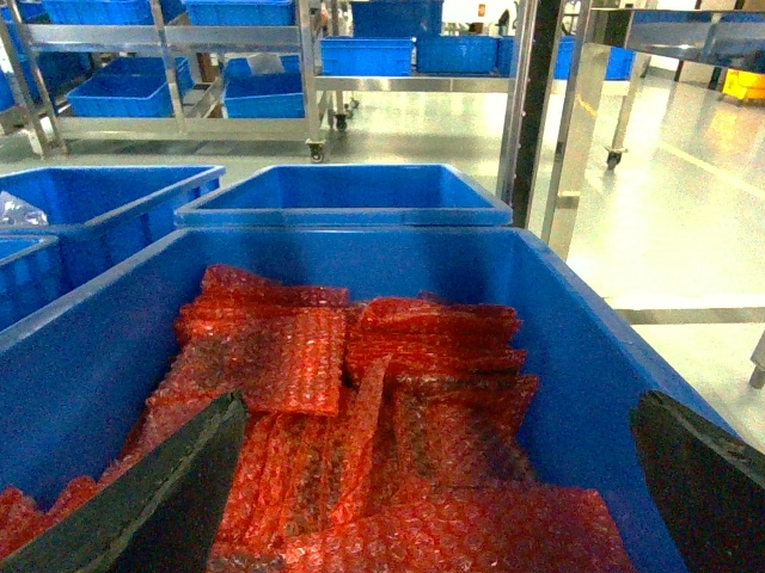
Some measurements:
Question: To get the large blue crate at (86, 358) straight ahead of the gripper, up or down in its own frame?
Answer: down

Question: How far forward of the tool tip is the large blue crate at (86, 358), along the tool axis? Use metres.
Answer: 0.162 m

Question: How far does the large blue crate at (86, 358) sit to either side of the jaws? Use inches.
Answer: 8.1 in to the left

